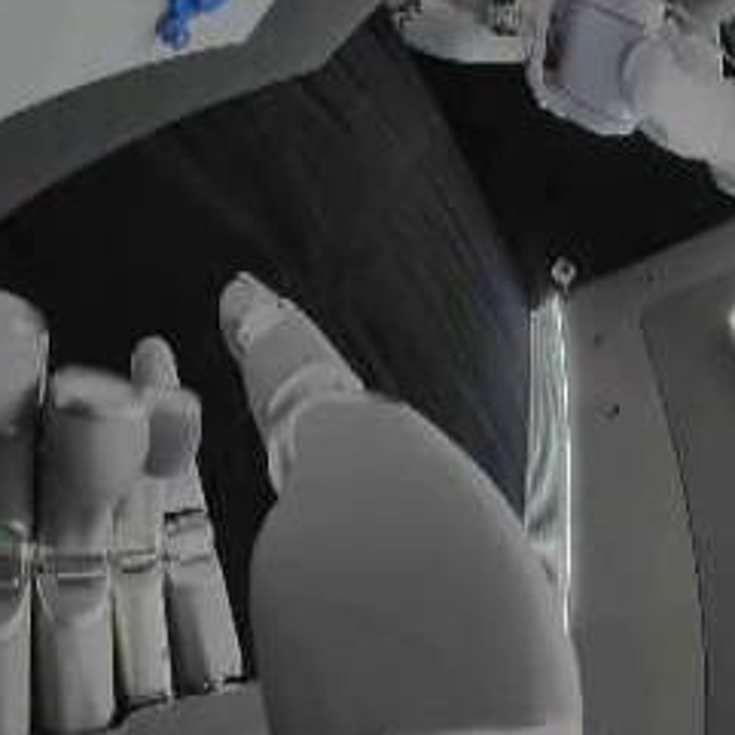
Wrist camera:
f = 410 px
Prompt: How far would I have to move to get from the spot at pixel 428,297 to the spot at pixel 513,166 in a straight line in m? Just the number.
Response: 1.81

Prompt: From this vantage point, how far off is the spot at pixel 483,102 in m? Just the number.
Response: 2.85

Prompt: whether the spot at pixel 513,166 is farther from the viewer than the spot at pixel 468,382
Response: yes

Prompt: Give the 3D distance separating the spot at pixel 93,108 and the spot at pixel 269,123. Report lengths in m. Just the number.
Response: 1.00

